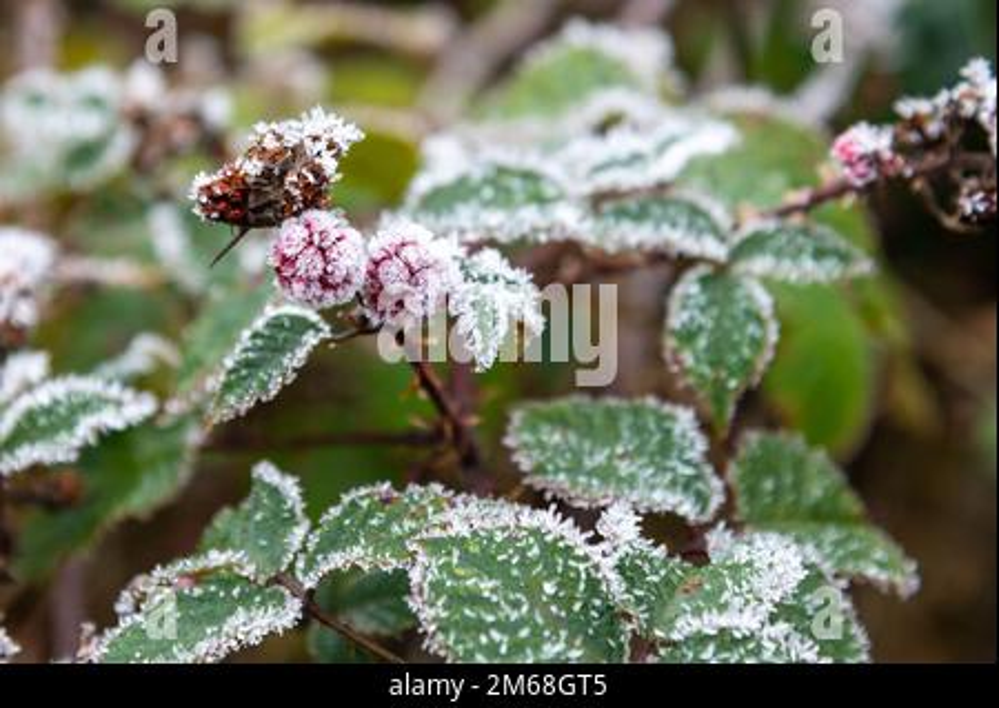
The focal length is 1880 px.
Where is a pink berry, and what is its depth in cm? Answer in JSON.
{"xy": [407, 274], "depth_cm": 29.4}
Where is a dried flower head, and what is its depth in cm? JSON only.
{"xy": [278, 172], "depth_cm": 28.9}
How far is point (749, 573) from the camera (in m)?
0.295
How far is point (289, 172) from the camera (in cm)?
28.9
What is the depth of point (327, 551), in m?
0.302
